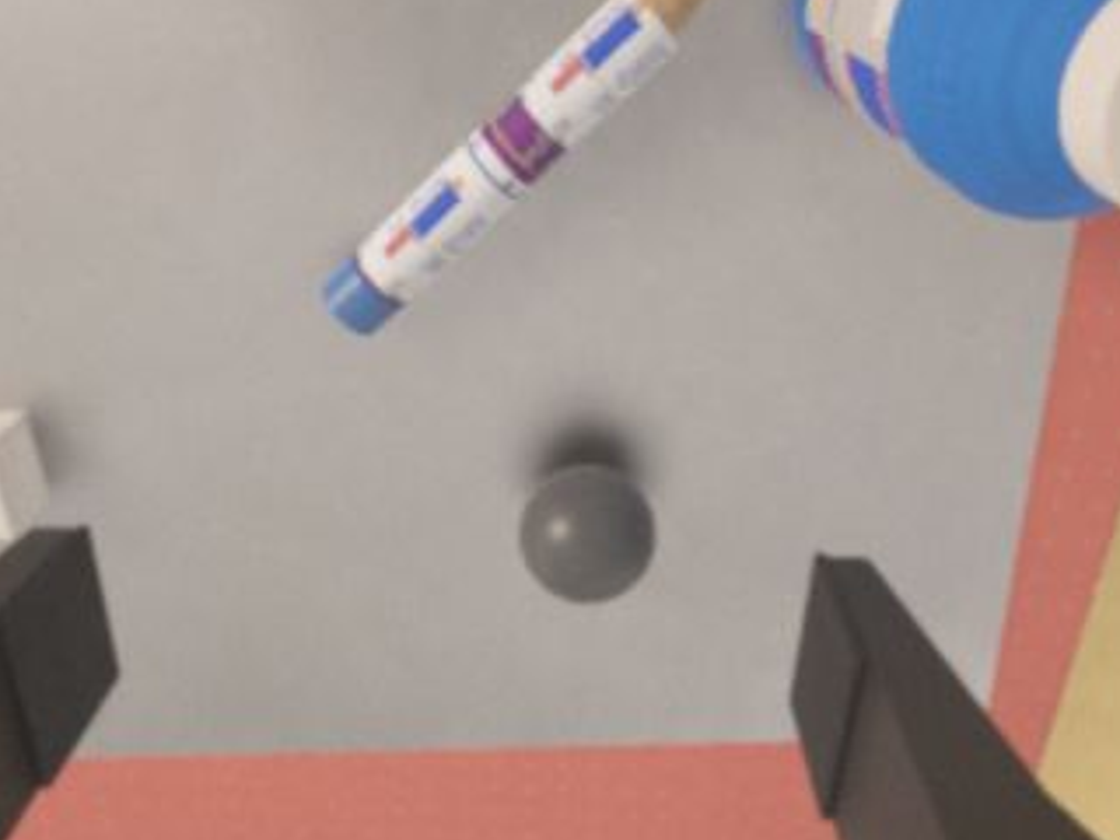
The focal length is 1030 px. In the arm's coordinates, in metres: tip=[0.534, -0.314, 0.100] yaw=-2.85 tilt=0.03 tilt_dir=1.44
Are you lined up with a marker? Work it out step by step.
Marker: at (526, 134)
Where the gripper would land: (541, 169)
Error right in the picture ≈ -0.004 m
Error up in the picture ≈ 0.013 m
Picture right, in the arm's axes = (cos(yaw), sin(yaw)) = (cos(-2.85), sin(-2.85)) = (-0.958, -0.287)
Picture up, in the arm's axes = (-sin(yaw), cos(yaw)) = (0.287, -0.958)
Move = error right × picture right + error up × picture up = -0.004 × (-0.958, -0.287) + 0.013 × (0.287, -0.958) = (0.008, -0.011) m
New position = tip + move = (0.534, -0.314) + (0.008, -0.011) = (0.542, -0.325) m
Distance to move = √(0.008² + (-0.011)²) = 0.014 m
Lined up (within 0.02 m)? 0.014 < 0.02, so yes
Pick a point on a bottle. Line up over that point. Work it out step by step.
Bottle: at (1090, 54)
Where the gripper would land: (541, 169)
Error right in the picture ≈ 0.069 m
Error up in the picture ≈ 0.047 m
Picture right, in the arm's axes = (cos(yaw), sin(yaw)) = (cos(-2.85), sin(-2.85)) = (-0.958, -0.287)
Picture up, in the arm's axes = (-sin(yaw), cos(yaw)) = (0.287, -0.958)
Move = error right × picture right + error up × picture up = 0.069 × (-0.958, -0.287) + 0.047 × (0.287, -0.958) = (-0.053, -0.065) m
New position = tip + move = (0.534, -0.314) + (-0.053, -0.065) = (0.481, -0.379) m
Distance to move = √((-0.053)² + (-0.065)²) = 0.084 m
Already lined up (within 0.02 m)? 0.084 ≥ 0.02, so no
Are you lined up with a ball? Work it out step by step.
Ball: at (586, 533)
Where the gripper would land: (541, 169)
Error right in the picture ≈ 0.016 m
Error up in the picture ≈ -0.086 m
Picture right, in the arm's axes = (cos(yaw), sin(yaw)) = (cos(-2.85), sin(-2.85)) = (-0.958, -0.287)
Picture up, in the arm's axes = (-sin(yaw), cos(yaw)) = (0.287, -0.958)
Move = error right × picture right + error up × picture up = 0.016 × (-0.958, -0.287) + (-0.086) × (0.287, -0.958) = (-0.040, 0.078) m
New position = tip + move = (0.534, -0.314) + (-0.040, 0.078) = (0.494, -0.236) m
Distance to move = √((-0.040)² + 0.078²) = 0.088 m
Lined up (within 0.02 m)? 0.088 ≥ 0.02, so no
